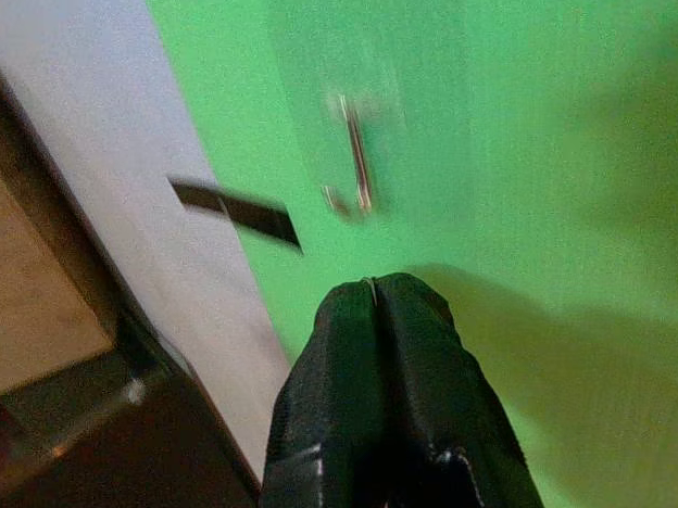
**Question:** What's the z-distance of point (178, 157) from the camera (centimetres)?
**Answer:** 20.7

**Question:** Guess how far point (429, 380) is from the lens. Give it in centimetres.
**Answer:** 6.4

**Question:** In this picture, how far from the camera is point (674, 170) (centimetres)?
**Answer:** 6.3

**Question:** Distance from camera to point (319, 112): does it exceed 17 centimeters?
**Answer:** Nope.

**Question:** How far from the camera would you say point (327, 58) is (centimetres)?
**Answer:** 10.0

**Question:** Point (344, 93): less than 5 centimeters from camera?
**Answer:** Nope.

